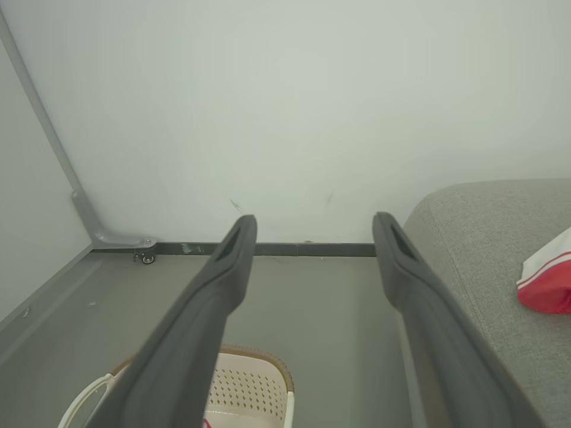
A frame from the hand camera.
please estimate depth for the surface at (x=36, y=93)
A. 32 inches
B. 60 inches
C. 112 inches
-> A. 32 inches
Which one is closer to the lens, the surface at (x=168, y=283) or the surface at (x=41, y=367), in this image?
A. the surface at (x=168, y=283)
B. the surface at (x=41, y=367)
-> B. the surface at (x=41, y=367)
depth of the surface at (x=44, y=97)
A. 32 inches
B. 9 inches
C. 60 inches
D. 17 inches
-> A. 32 inches
How far does the surface at (x=31, y=86) lie from the point of view of this shot?
A. 32 inches
B. 20 inches
-> A. 32 inches
Calculate the distance from the surface at (x=168, y=283) to the surface at (x=292, y=130).
A. 15 inches
B. 23 inches
-> B. 23 inches
How far is the surface at (x=292, y=130) from me, looking through this camera?
A. 29 inches
B. 53 inches
-> A. 29 inches
How far off is the surface at (x=134, y=202) from whoever took this picture?
A. 79 inches
B. 37 inches
C. 167 inches
D. 17 inches
-> B. 37 inches
